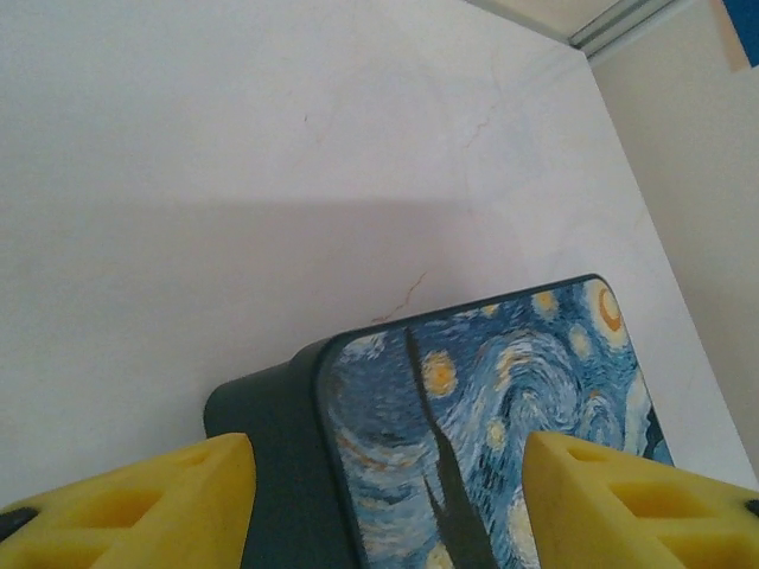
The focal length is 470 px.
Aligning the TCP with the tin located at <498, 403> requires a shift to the right.
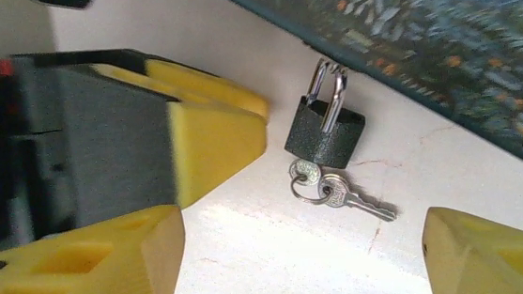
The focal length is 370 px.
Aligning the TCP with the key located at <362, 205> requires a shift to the right.
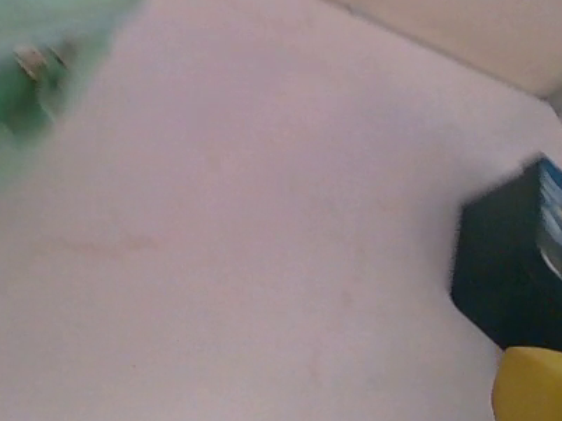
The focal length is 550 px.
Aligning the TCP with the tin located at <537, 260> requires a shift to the right.
